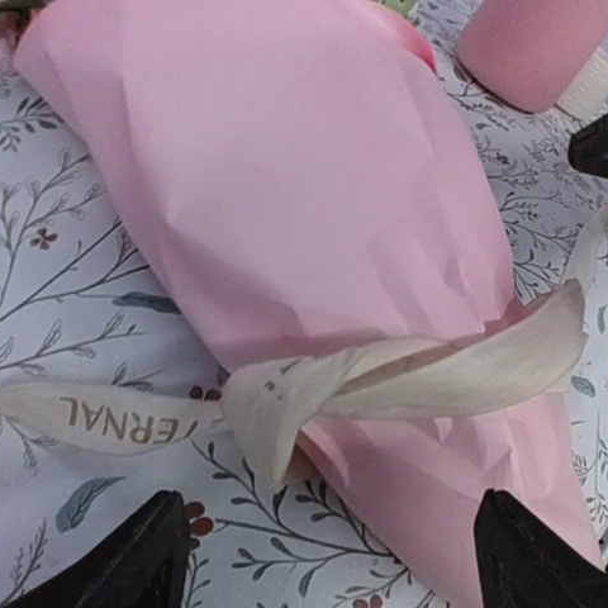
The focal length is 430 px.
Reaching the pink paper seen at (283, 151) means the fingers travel 1.7 cm to the left, 7.2 cm up and 8.6 cm forward.
